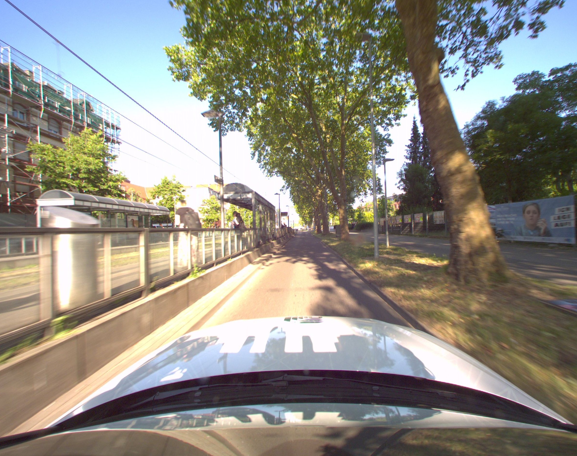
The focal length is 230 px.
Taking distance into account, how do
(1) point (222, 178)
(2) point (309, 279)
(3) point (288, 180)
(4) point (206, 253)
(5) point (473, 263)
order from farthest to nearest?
(3) point (288, 180), (1) point (222, 178), (2) point (309, 279), (4) point (206, 253), (5) point (473, 263)

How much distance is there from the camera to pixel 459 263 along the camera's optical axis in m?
4.39

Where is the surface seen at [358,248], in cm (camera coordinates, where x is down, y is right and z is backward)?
(105, 371, -1211)

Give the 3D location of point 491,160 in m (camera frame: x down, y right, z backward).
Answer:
(-4.13, 12.51, -13.80)

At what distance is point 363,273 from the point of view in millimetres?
6823

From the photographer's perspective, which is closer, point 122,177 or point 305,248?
point 305,248

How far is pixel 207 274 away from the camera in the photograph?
5.16 meters

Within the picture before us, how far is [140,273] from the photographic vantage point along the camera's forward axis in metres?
3.41

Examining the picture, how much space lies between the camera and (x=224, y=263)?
251 inches

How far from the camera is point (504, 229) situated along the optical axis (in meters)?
10.8

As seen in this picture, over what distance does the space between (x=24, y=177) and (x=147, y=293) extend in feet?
108

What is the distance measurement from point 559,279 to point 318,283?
493cm

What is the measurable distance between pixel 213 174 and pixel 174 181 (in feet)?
133

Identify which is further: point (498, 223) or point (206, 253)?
point (498, 223)

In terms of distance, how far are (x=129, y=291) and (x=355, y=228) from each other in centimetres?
4282

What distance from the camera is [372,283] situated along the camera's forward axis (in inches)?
227

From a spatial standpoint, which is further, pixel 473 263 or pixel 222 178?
pixel 222 178

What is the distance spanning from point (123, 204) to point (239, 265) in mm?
12082

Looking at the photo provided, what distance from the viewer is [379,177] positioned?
2997 cm

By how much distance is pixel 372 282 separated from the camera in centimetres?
587

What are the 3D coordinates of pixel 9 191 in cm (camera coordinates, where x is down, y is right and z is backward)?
(-339, -2622, -2352)

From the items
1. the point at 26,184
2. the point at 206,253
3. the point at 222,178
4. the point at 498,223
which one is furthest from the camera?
the point at 26,184

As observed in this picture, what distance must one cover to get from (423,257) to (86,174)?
29703 millimetres
